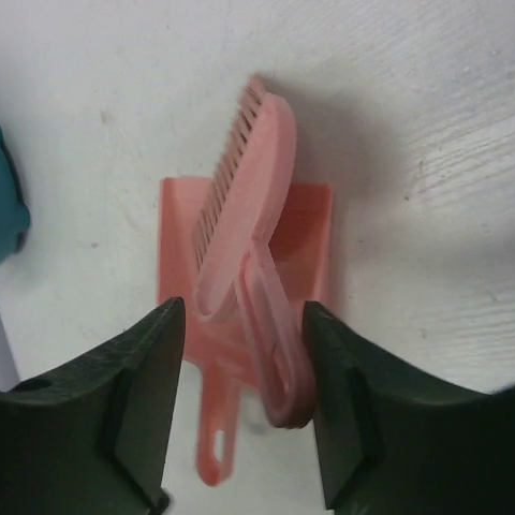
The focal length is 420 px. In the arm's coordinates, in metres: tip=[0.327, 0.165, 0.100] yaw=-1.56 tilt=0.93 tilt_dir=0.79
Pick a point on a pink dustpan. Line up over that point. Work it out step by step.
Pink dustpan: at (215, 346)
Where the gripper would land: (246, 308)
Error right in the image: about -0.099 m
Error up in the image: about -0.077 m
Image right, in the arm's axes = (cos(yaw), sin(yaw)) = (cos(-1.56), sin(-1.56)) = (0.011, -1.000)
Image up, in the arm's axes = (-sin(yaw), cos(yaw)) = (1.000, 0.011)
Move = error right * image right + error up * image up = -0.099 * (0.011, -1.000) + (-0.077) * (1.000, 0.011) = (-0.078, 0.098) m
New position = tip + move = (0.327, 0.165) + (-0.078, 0.098) = (0.249, 0.263) m
Distance to move = sqrt((-0.078)^2 + 0.098^2) = 0.125 m
Lined up already (within 0.02 m)? 0.125 >= 0.02, so no
